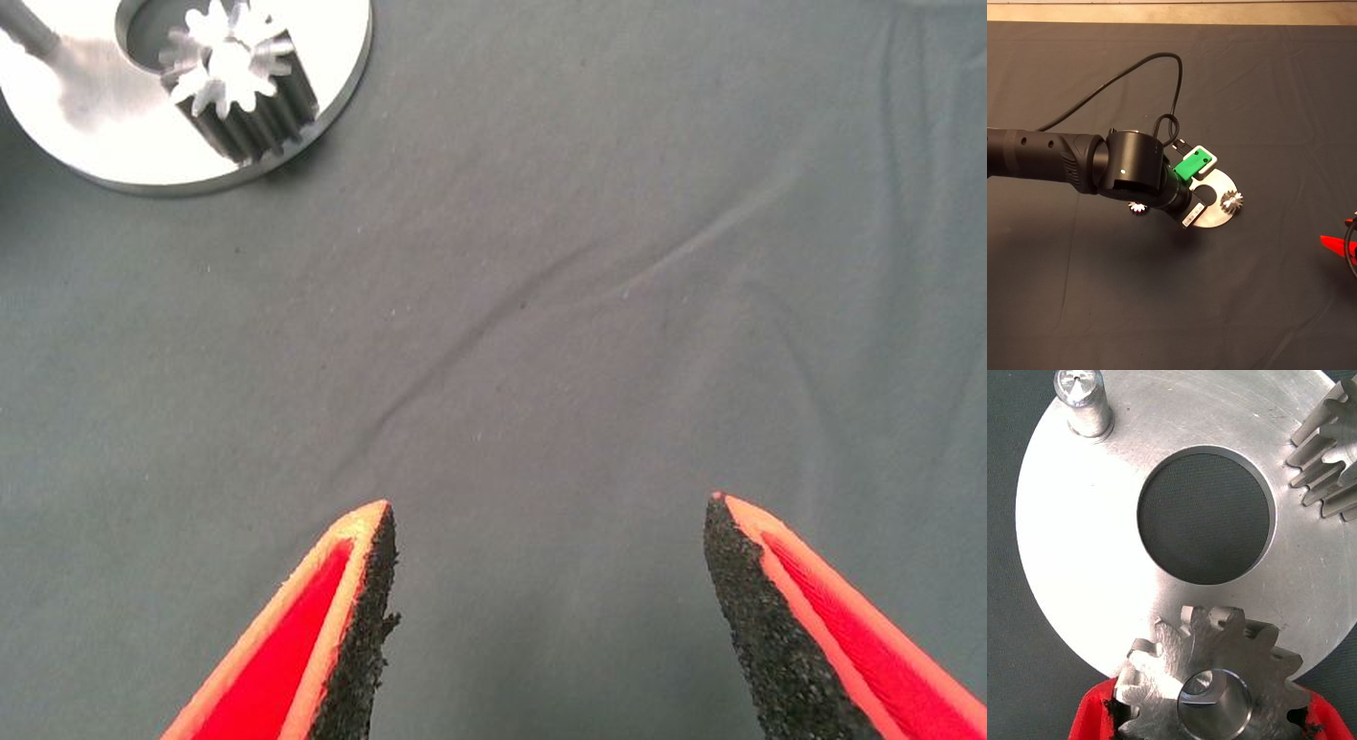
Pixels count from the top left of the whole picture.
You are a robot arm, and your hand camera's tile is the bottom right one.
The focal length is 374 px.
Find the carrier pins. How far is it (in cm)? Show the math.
Pixel: (1082, 398)
Endpoints: (1068, 406), (1106, 396)
Size in the image = √((1106 − 1068)² + (406 − 396)²) = 39 px
Real size ≈ 1.2 cm
Depth = focal length × real size / size in the image = 374 × 1.2 / 39 = 11.5 cm
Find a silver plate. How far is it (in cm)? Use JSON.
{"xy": [1094, 561], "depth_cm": 13.2}
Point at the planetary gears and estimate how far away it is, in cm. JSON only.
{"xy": [1210, 715], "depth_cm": 8.2}
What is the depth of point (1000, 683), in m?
0.138
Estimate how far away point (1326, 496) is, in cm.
12.8
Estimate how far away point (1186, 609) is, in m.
0.079
